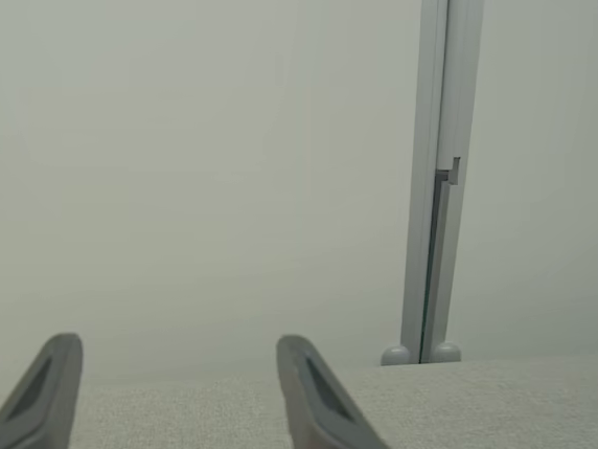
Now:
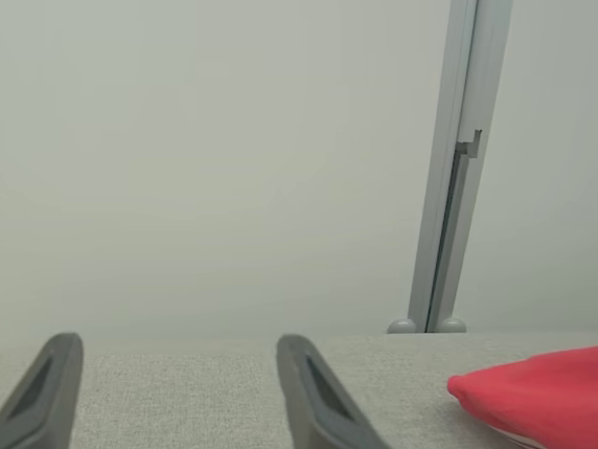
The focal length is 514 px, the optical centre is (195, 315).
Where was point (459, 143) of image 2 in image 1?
[439, 170]
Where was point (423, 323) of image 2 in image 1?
[417, 351]
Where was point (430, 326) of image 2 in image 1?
[423, 354]
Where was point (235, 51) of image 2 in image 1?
[212, 92]
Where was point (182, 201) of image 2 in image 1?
[168, 238]
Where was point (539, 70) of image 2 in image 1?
[513, 95]
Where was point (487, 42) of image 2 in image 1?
[459, 70]
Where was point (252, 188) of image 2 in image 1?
[237, 223]
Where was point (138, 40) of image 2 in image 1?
[117, 86]
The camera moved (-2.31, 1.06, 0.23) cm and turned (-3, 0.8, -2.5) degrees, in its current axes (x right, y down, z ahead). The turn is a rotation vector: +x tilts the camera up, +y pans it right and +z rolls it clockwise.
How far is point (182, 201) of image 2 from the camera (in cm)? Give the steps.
In image 1: (168, 238)
Lens distortion: small
Without the rotation = (168, 238) rotated by (3, -0.8, 2.5) degrees = (165, 209)
Parallax in x = 165 - 182 = -17 px
Pixels from centre = 165 - 195 = -30 px
Depth = (focal length · move right - pixels from centre · move ahead) / parallax = (514 · (-2.31) - (-30) · 0.23) / (-17) = (-1187.34 - (-6.9)) / (-17) = -1180.44 / (-17) = 69.4 cm
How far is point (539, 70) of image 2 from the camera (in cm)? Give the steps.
In image 1: (513, 95)
Lens distortion: too large to triangulate
Depth by eye ≈ 60.0 cm
